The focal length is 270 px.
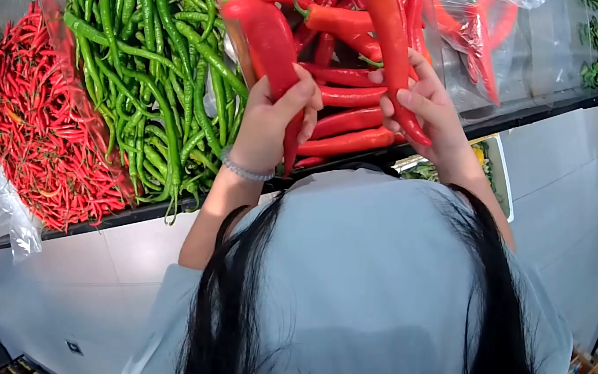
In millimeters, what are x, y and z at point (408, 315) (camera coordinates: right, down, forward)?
(74, 85, 155)

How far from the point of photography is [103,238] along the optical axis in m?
1.56

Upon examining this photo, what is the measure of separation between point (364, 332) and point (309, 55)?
38.2cm

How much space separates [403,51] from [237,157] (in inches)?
7.69

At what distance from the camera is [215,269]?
0.20 meters

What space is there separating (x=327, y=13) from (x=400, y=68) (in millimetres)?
136

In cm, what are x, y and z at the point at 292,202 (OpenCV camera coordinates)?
(-0.6, 1.4, 24.9)

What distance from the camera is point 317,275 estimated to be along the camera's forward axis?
189 millimetres

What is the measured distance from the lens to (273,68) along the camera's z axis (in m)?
0.22

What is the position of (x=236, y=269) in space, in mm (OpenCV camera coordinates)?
(-48, 66, 202)

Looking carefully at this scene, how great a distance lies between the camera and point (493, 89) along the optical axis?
14.40 inches

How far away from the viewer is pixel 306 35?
1.175ft

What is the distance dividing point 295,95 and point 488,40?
1.194 ft

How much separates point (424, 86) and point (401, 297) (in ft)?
0.71

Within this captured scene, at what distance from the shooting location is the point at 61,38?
0.942 feet

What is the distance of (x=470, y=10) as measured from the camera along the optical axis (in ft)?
0.95

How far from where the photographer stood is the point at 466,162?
27.0 centimetres

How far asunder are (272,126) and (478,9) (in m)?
0.38
